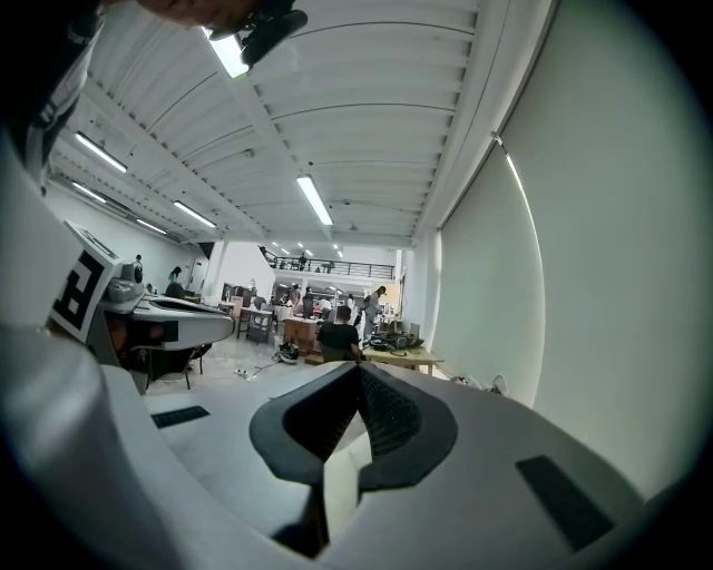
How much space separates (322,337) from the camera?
1.897 meters

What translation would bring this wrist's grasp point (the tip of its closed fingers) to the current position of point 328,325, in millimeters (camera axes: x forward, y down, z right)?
(1819, 480, -350)

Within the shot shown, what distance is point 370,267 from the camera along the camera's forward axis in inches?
186.08

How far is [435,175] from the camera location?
69.47 inches

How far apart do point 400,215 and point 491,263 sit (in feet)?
6.330

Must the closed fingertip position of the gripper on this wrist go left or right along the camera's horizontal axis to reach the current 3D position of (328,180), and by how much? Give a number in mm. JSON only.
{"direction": "left", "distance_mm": 414}

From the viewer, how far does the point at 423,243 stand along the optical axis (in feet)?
8.817

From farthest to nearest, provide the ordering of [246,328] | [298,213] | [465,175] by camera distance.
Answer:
1. [246,328]
2. [298,213]
3. [465,175]

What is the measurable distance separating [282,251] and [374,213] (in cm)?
304.1

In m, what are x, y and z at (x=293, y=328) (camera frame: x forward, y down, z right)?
(3.271, 1.002, -1.332)

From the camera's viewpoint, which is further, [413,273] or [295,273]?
[295,273]

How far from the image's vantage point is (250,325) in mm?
3677

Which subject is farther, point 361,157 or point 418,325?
point 418,325

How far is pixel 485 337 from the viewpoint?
1135mm

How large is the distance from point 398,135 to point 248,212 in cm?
321.8

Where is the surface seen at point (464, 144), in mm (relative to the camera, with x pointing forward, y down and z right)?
(1106, -1203, 931)

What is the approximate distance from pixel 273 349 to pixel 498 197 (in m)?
4.217

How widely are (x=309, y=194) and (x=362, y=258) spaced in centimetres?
292.0

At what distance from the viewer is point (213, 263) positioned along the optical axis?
3943 mm

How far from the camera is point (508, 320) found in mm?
899

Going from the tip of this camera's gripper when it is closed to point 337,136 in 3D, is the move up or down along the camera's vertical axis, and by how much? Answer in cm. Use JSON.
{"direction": "up", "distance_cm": 154.3}

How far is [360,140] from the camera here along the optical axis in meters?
1.469

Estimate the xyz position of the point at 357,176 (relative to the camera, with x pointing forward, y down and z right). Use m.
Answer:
(2.008, -1.358, -0.019)

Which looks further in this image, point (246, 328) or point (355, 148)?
point (246, 328)

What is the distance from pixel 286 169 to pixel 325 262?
117.40 inches

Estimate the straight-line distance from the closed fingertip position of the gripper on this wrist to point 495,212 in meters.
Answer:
1.567

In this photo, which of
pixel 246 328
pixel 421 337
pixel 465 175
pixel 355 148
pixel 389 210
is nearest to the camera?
pixel 465 175
